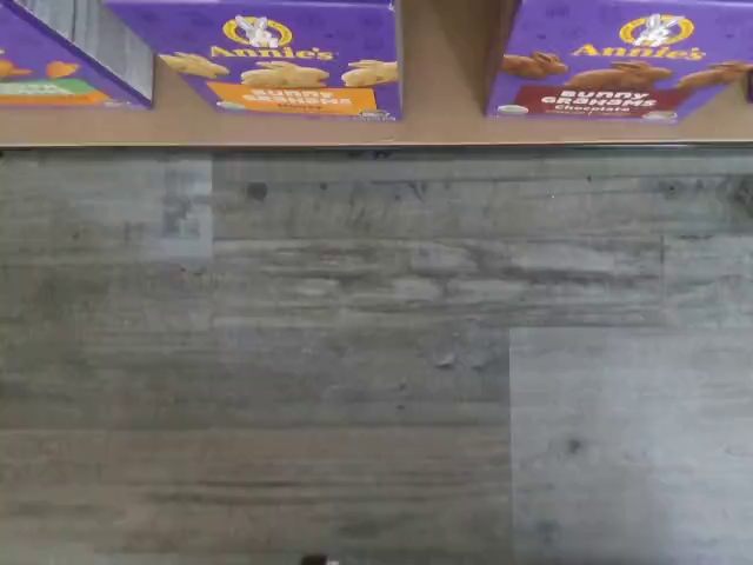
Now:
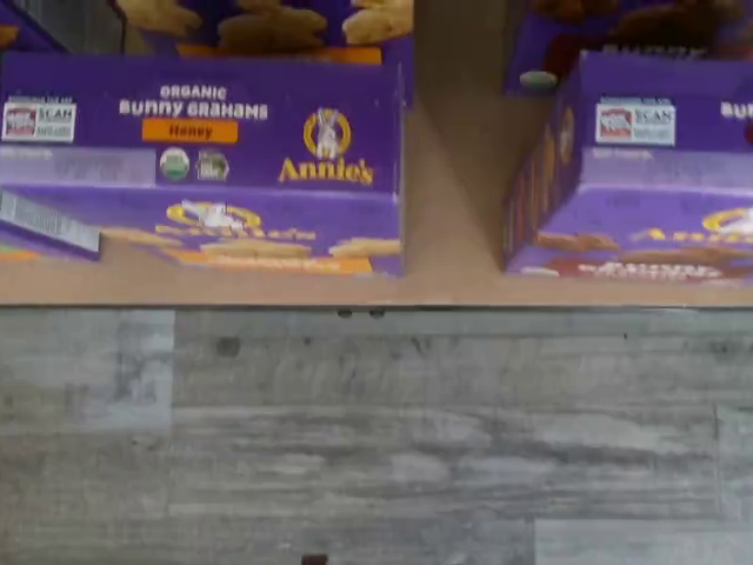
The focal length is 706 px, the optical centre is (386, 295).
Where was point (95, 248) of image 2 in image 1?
[149, 97]
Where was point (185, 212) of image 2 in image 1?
[237, 27]
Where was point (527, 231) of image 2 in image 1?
[498, 59]
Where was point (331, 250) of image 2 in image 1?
[344, 75]
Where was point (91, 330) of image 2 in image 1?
[142, 177]
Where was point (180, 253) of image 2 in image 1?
[223, 88]
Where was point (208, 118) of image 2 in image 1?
out of view
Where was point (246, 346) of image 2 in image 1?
[272, 191]
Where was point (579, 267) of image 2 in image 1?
[543, 100]
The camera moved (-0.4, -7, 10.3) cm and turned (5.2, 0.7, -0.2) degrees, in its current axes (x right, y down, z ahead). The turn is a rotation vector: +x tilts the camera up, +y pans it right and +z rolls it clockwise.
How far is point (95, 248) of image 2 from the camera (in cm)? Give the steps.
Same point in image 1: (149, 97)
Lens distortion: small
Without the rotation = (149, 97) rotated by (-5.2, -0.7, 0.2) degrees = (145, 163)
Parallax in y = 163 - 248 = -85 px
Pixels from centre = 163 - 295 = -132 px
Depth = (focal length × move down - pixels from centre × move ahead) / parallax = (706 × (-7) - (-132) × 10.3) / (-85) = (-4942 - (-1359.6)) / (-85) = -3582.4 / (-85) = 42.1 cm
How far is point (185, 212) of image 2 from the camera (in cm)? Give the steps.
Same point in image 1: (237, 27)
Lens distortion: small
Without the rotation = (237, 27) rotated by (-5.2, -0.7, 0.2) degrees = (233, 97)
Parallax in y = 97 - 212 = -115 px
Pixels from centre = 97 - 295 = -198 px
Depth = (focal length × move down - pixels from centre × move ahead) / parallax = (706 × (-7) - (-198) × 10.3) / (-115) = (-4942 - (-2039.4)) / (-115) = -2902.6 / (-115) = 25.2 cm
